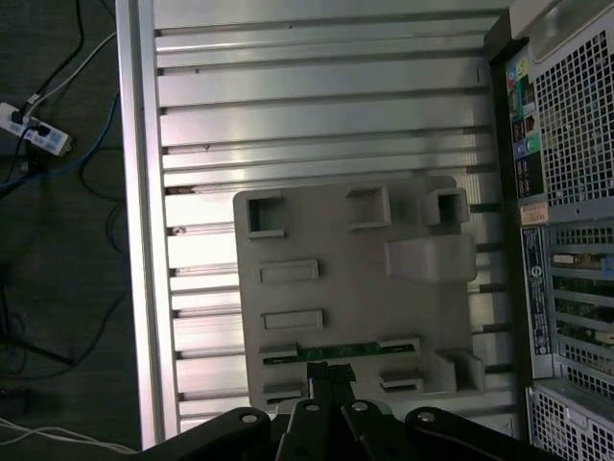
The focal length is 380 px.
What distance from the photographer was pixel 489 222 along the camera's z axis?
0.375m

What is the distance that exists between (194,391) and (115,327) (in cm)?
95.4

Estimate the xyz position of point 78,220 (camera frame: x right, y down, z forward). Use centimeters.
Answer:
(-71.7, -5.0, 118.9)

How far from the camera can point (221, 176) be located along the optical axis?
37.2 cm

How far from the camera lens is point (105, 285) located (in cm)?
118.2

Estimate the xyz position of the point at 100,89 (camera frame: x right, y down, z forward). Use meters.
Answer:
(-0.660, -0.470, 1.210)

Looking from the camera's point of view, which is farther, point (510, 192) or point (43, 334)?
point (43, 334)

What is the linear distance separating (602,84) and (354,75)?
0.204 m

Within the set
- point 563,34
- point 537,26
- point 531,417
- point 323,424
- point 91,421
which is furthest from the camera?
point 91,421

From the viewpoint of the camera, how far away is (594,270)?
0.295 m

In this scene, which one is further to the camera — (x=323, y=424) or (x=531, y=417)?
(x=531, y=417)

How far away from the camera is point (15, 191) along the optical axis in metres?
1.184

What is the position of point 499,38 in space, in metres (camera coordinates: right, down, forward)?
(0.177, -0.180, 0.344)

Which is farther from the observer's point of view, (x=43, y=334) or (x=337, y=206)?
(x=43, y=334)

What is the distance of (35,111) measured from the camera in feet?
3.920

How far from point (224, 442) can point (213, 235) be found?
284mm

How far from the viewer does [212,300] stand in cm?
36.7

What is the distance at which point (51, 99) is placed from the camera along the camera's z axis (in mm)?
1205

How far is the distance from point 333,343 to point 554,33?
1.044ft

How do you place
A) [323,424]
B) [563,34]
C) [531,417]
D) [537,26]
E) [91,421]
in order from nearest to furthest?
1. [323,424]
2. [563,34]
3. [537,26]
4. [531,417]
5. [91,421]

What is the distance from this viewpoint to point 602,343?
29.3cm

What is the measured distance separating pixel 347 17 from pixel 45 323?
1.263 meters

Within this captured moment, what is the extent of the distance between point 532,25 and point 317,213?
23.7cm
